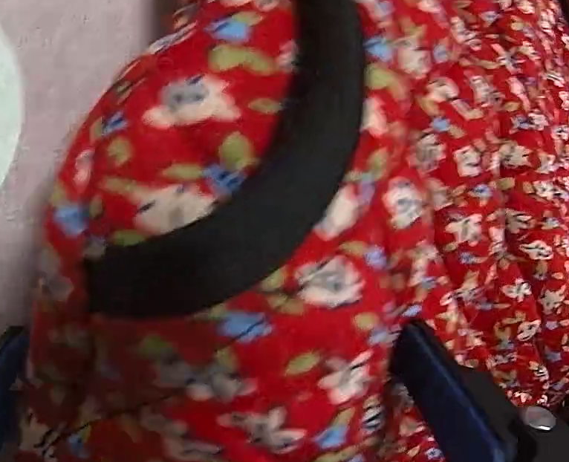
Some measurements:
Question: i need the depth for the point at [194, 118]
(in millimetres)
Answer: 83 mm

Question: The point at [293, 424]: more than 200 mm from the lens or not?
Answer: no

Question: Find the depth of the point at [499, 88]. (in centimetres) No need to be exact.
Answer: 16 cm

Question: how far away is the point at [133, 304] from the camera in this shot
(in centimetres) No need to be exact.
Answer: 8 cm

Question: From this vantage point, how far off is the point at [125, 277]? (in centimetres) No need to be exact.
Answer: 8 cm

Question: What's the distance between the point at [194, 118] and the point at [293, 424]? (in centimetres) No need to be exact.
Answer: 6 cm

